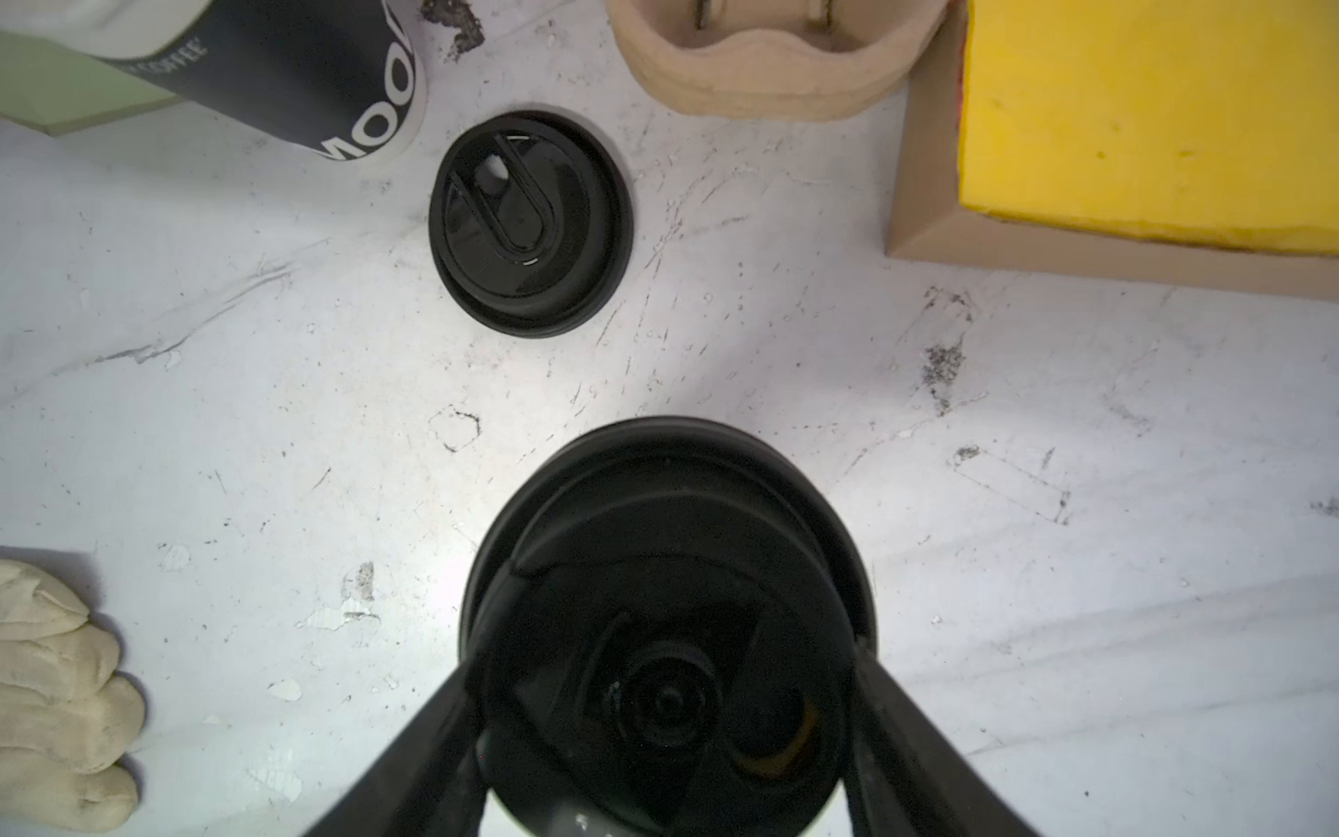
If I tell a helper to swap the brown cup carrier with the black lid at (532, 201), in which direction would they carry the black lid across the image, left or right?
right
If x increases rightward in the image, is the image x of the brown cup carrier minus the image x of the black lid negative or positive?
positive
